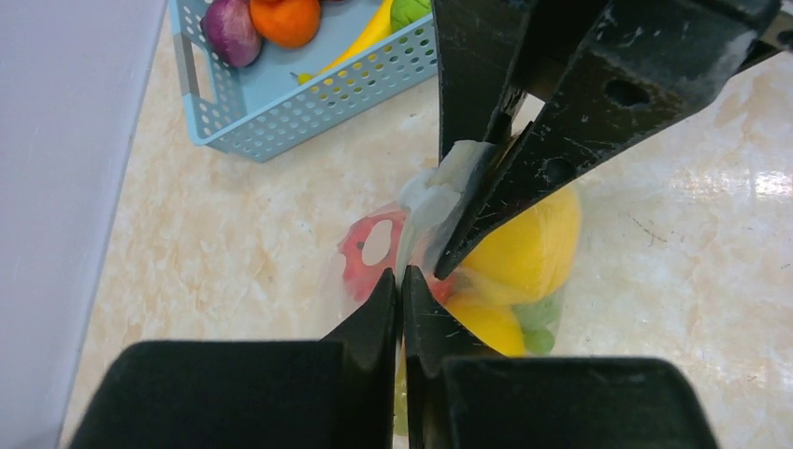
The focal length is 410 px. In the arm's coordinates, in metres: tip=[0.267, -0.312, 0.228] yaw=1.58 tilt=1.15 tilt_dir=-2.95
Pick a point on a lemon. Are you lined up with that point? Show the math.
Lemon: at (516, 266)
Where the gripper would land if it went straight down: (466, 295)
Error right in the picture: about 0.031 m
Error up in the picture: about 0.014 m
Picture right, in the arm's axes = (cos(yaw), sin(yaw)) = (cos(1.58), sin(1.58)) = (-0.009, 1.000)
Picture up, in the arm's axes = (-sin(yaw), cos(yaw)) = (-1.000, -0.009)
Move = error right * picture right + error up * picture up = 0.031 * (-0.009, 1.000) + 0.014 * (-1.000, -0.009) = (-0.014, 0.031) m
Goal = tip + move = (0.267, -0.312) + (-0.014, 0.031) = (0.253, -0.281) m
Length of the move = sqrt((-0.014)^2 + 0.031^2) = 0.034 m
Lined up (within 0.02 m)? 0.034 >= 0.02, so no
